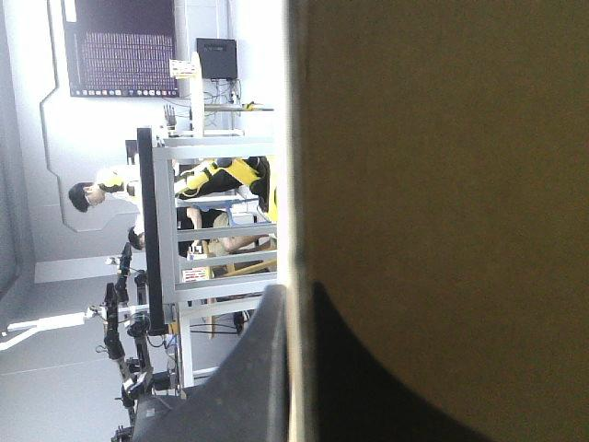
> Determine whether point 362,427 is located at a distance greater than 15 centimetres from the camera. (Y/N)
N
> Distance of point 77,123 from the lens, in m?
Approximately 5.219 metres.
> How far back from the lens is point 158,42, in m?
Point 158,42 sits about 5.341 metres away.
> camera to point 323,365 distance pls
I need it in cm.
It's roughly 7.9 centimetres from the lens.
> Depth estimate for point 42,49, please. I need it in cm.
498.1 centimetres, roughly.
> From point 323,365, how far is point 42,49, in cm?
It's about 582.9 centimetres.
